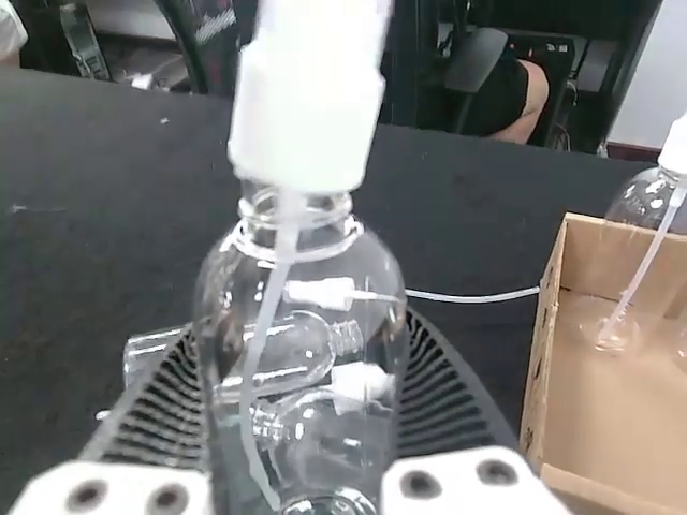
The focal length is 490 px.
Work out how far the point at [449, 369] is from the camera's viewpoint. [inches] No need to be exact.
Answer:
4 inches.
Pick the nearer of the point at [573, 176] and the point at [407, 372].
Answer:
The point at [407, 372].
depth of the point at [91, 291]
[inches] No need to be exact.
Answer:
12 inches.
What is the direct line distance between the point at [633, 333] and the point at [240, 329] in inches? No need to be exact.
Answer:
9 inches.
Is the separation between the point at [615, 410] and the camera under 3.6 inches?
Answer:
No.
The point at [240, 329] is how far from the camera in inches? No need to be exact.
Answer:
4 inches.
